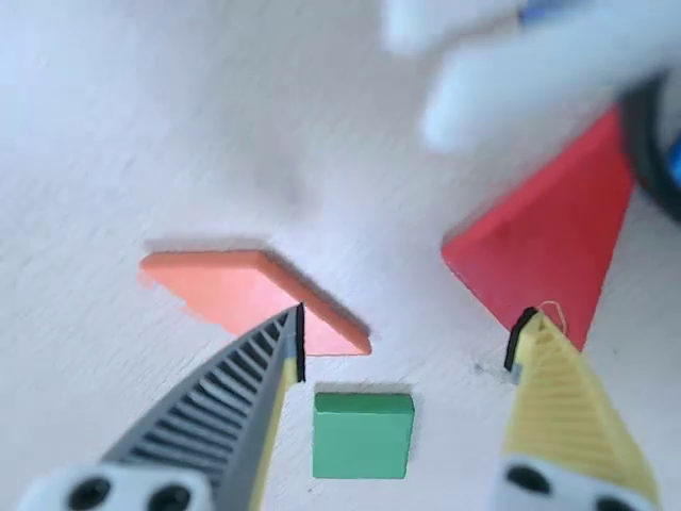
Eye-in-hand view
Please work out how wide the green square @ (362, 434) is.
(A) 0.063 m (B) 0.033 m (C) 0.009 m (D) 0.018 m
B
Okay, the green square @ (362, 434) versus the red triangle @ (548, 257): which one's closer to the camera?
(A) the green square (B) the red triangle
B
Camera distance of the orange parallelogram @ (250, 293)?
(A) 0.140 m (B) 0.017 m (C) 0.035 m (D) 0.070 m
A
